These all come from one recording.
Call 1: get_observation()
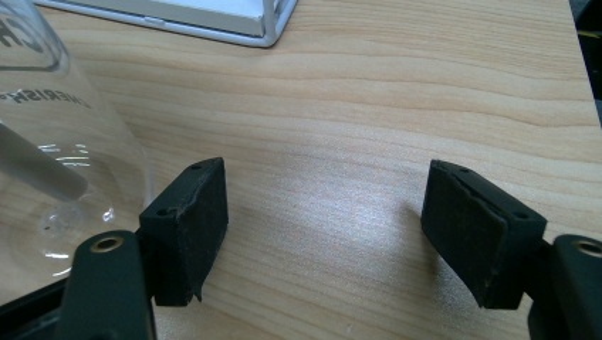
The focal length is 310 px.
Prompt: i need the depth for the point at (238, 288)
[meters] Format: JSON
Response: {"result_m": 0.096}

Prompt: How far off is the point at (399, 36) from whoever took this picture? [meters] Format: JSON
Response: {"result_m": 0.152}

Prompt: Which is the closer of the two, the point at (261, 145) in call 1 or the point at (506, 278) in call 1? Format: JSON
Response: {"result": "point at (506, 278) in call 1"}

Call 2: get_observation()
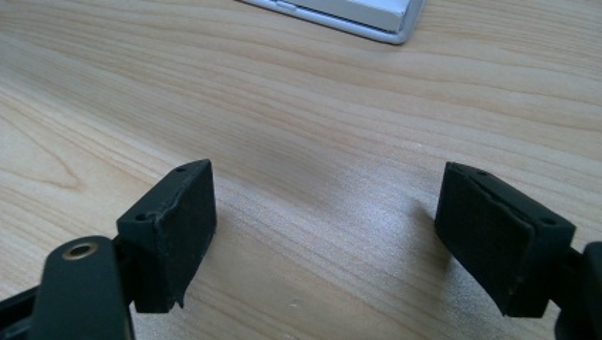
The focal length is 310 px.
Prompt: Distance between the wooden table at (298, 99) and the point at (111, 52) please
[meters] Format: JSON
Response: {"result_m": 0.091}

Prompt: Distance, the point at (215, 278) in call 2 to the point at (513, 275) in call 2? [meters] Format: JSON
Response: {"result_m": 0.079}

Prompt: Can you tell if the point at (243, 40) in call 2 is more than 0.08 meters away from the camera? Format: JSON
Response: {"result": true}

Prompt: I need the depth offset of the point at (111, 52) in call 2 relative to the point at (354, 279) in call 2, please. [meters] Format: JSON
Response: {"result_m": 0.045}

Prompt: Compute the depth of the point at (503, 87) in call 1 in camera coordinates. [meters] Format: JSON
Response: {"result_m": 0.136}

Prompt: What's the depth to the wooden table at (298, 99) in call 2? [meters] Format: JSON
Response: {"result_m": 0.129}

